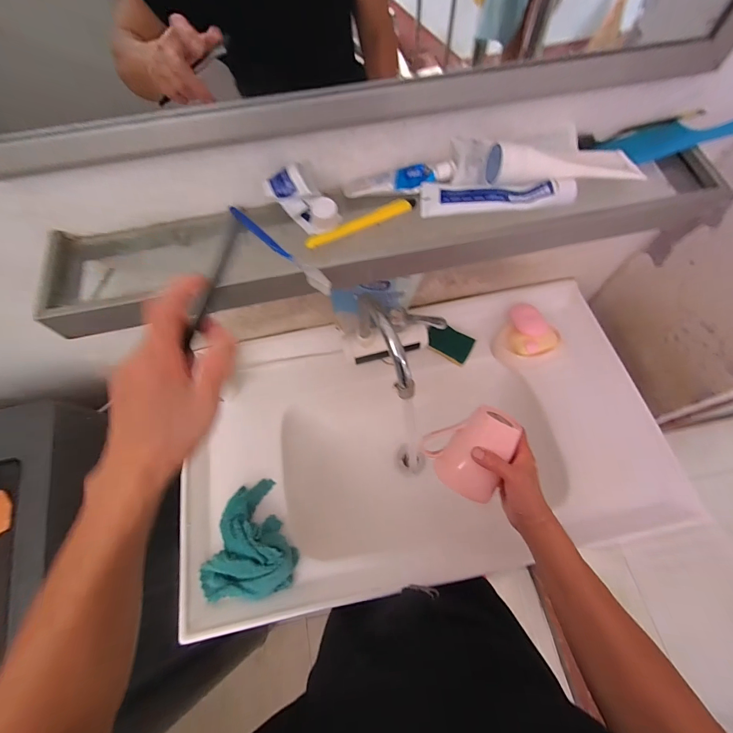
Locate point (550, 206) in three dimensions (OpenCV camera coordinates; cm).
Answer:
(20.3, -17.7, 38.2)

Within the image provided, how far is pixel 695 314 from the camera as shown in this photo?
570 millimetres

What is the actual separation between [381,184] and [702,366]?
2.003 feet

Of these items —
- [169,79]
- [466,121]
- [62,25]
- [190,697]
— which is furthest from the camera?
[62,25]

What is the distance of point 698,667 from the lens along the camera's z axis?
1320 mm

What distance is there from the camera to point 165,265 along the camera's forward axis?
1.332 ft

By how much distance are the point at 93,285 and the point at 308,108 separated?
331 millimetres

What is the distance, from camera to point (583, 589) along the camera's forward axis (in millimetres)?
369

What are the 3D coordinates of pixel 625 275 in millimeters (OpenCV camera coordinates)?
(513, -180, 686)

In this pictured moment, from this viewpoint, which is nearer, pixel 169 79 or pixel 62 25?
pixel 169 79

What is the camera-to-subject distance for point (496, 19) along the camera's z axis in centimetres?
118.0

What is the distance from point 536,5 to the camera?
1.132 metres

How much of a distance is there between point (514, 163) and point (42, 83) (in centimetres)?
165.1

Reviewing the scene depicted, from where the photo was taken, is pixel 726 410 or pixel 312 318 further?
pixel 726 410

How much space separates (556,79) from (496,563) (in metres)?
0.709

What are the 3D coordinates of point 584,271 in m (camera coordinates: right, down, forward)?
(0.438, -0.192, 0.696)

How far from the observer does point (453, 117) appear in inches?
14.98

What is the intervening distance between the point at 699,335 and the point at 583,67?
46.5 centimetres

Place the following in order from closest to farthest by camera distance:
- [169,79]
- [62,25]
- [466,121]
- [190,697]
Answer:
[466,121], [169,79], [190,697], [62,25]

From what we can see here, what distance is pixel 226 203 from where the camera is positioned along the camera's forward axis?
0.414 m

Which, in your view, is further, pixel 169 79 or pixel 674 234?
pixel 674 234

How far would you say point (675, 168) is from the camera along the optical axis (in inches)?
16.90

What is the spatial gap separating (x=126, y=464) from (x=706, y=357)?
0.803 m
